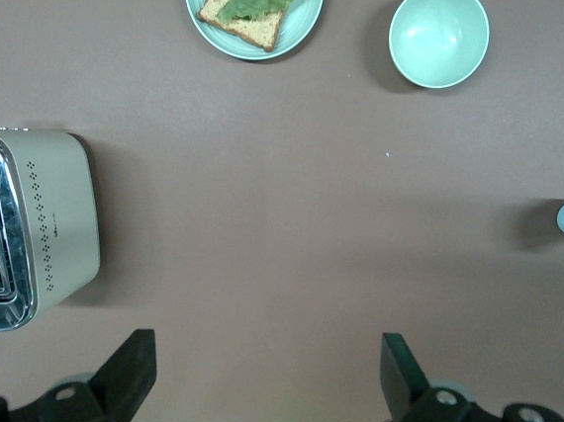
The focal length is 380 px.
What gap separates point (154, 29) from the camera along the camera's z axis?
0.579m

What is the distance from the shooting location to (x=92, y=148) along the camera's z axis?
61.6 cm

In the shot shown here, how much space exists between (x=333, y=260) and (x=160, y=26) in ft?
1.479

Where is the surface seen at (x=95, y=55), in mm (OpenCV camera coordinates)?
(-285, -238, 590)

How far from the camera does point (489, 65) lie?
56.0cm

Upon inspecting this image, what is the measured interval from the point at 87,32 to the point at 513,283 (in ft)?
2.563

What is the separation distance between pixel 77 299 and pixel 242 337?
290 millimetres

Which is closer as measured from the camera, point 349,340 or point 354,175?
point 354,175

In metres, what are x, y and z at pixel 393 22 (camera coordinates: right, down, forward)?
(0.150, -0.255, 0.508)

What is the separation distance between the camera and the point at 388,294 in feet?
2.073

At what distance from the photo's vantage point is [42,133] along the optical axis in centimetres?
53.7

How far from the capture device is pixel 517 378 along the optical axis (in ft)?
2.116

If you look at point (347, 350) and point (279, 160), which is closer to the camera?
point (279, 160)

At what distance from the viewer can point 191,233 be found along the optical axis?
0.633 m

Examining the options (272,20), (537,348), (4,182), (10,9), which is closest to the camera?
(4,182)

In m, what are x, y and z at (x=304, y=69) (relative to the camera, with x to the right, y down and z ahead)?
(0.034, -0.214, 0.577)

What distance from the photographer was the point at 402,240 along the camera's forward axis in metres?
0.615

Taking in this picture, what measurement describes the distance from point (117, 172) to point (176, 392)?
399 mm

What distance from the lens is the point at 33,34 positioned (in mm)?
589

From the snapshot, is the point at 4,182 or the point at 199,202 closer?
the point at 4,182

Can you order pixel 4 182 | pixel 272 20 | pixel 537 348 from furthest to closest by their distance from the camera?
pixel 537 348, pixel 272 20, pixel 4 182

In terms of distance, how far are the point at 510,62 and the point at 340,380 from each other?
0.581 metres

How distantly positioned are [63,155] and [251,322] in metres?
0.387
